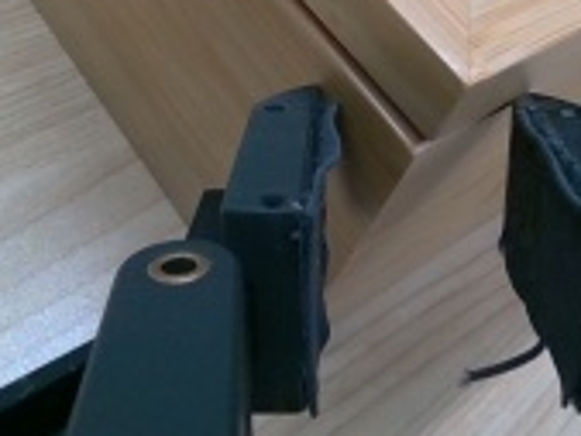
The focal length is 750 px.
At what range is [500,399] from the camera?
163 millimetres

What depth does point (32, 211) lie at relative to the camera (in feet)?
0.521

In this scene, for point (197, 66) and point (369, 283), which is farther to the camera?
point (369, 283)

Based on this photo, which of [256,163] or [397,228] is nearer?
[256,163]

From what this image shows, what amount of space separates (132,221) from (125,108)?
0.025m

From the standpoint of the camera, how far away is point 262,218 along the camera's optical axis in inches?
2.80

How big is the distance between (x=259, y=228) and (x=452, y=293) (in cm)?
11.0

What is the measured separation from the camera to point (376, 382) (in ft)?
0.519

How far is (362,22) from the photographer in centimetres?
8.8

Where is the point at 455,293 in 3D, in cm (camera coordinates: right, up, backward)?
(3.8, -1.7, -17.3)

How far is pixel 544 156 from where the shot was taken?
8.2 cm

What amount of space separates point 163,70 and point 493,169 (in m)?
0.063

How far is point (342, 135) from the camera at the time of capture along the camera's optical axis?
0.099 m

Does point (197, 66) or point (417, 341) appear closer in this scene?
point (197, 66)

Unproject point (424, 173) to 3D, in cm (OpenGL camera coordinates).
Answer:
(1.8, 0.6, -9.9)

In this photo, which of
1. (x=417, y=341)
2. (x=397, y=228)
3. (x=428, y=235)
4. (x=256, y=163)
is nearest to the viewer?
(x=256, y=163)

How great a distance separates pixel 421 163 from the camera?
94 millimetres

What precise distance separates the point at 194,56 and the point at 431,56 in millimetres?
55

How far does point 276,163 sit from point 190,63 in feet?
0.180

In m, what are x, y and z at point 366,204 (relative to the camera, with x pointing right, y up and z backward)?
(0.010, 0.002, -0.102)

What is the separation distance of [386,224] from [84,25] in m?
0.092

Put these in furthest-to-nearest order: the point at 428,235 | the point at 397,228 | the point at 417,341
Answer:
1. the point at 417,341
2. the point at 428,235
3. the point at 397,228

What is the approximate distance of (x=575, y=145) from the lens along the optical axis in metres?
0.082
